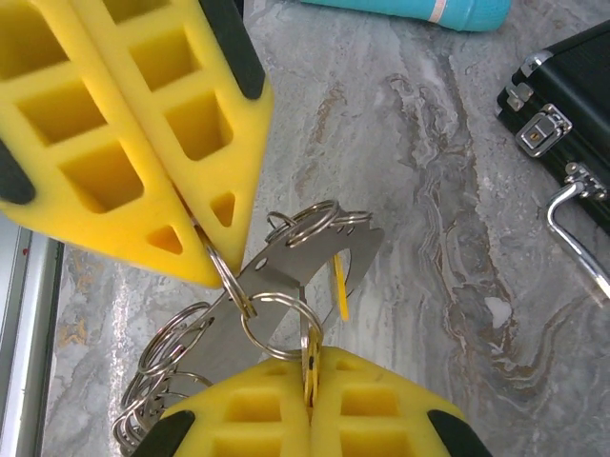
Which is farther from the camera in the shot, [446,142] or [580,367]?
[446,142]

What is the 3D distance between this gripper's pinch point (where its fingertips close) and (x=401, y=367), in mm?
165

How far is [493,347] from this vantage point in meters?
0.248

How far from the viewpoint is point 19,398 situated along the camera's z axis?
21.2 centimetres

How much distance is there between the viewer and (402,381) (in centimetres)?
7.4

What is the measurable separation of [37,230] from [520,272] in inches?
11.58

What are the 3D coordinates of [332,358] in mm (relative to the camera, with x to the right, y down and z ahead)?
(6, 30, 85)

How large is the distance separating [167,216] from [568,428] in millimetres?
280

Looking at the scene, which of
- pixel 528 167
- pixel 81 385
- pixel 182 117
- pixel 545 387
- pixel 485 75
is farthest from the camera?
pixel 485 75

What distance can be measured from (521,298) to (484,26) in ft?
0.873

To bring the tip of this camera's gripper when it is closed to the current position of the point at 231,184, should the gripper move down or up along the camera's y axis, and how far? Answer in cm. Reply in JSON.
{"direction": "up", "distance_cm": 4.4}

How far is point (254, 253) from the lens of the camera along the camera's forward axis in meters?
0.262

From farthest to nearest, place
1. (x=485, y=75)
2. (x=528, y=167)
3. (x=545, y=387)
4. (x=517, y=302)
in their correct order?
(x=485, y=75), (x=528, y=167), (x=517, y=302), (x=545, y=387)

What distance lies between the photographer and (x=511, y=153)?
1.044 ft

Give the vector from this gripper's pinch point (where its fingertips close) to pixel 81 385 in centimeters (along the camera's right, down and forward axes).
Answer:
(-13.4, 5.7, 12.4)

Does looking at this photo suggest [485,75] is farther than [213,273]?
Yes

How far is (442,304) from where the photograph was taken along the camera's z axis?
0.257 m

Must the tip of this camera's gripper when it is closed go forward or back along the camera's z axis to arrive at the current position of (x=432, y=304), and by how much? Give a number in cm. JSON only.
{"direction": "forward", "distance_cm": 16.3}

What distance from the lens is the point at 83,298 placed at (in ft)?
0.780

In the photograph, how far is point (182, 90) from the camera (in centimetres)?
6.6

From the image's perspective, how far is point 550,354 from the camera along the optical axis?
0.249 metres

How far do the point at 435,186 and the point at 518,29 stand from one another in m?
0.234

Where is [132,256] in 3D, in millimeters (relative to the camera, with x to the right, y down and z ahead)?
(-31, 5, 67)

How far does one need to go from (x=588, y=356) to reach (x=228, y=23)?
0.992ft

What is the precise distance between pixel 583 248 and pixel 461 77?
0.187 metres

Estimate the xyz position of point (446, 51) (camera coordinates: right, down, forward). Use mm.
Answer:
(138, -175, 365)

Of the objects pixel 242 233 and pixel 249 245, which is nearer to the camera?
pixel 242 233
